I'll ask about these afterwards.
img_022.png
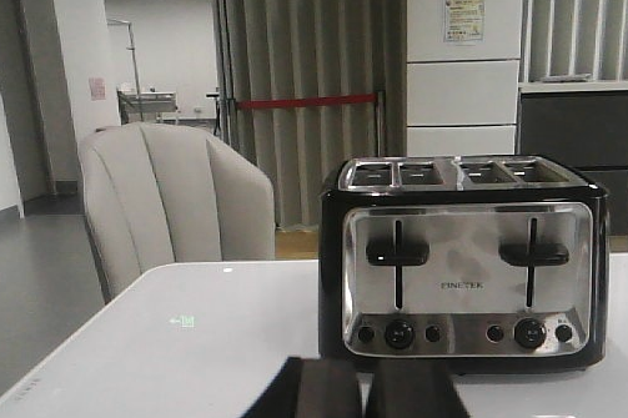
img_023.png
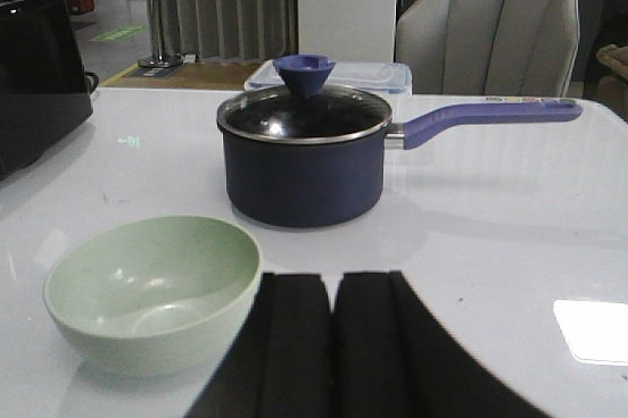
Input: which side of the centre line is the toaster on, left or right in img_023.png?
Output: left
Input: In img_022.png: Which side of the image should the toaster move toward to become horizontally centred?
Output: left
